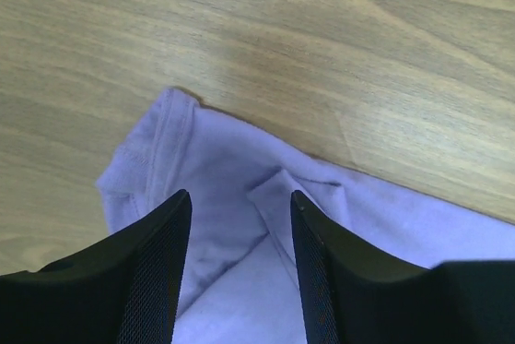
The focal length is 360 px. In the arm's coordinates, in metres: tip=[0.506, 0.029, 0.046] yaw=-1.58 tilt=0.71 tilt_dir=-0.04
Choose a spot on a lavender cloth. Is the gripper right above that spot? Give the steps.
Lavender cloth: pixel (239, 314)
Going straight down, the gripper lands at: (240, 181)
Gap right in the image: about -0.001 m
Gap up in the image: about -0.071 m
Image right, in the arm's axes = (cos(yaw), sin(yaw)) = (cos(-1.58), sin(-1.58)) = (-0.009, -1.000)
Image up, in the arm's axes = (-sin(yaw), cos(yaw)) = (1.000, -0.009)
Move = gap right * image right + gap up * image up = -0.001 * (-0.009, -1.000) + (-0.071) * (1.000, -0.009) = (-0.071, 0.002) m
Goal = tip + move = (0.506, 0.029) + (-0.071, 0.002) = (0.435, 0.031) m
Distance to move = sqrt((-0.071)^2 + 0.002^2) = 0.071 m
Lined up (within 0.02 m)? 0.071 >= 0.02, so no
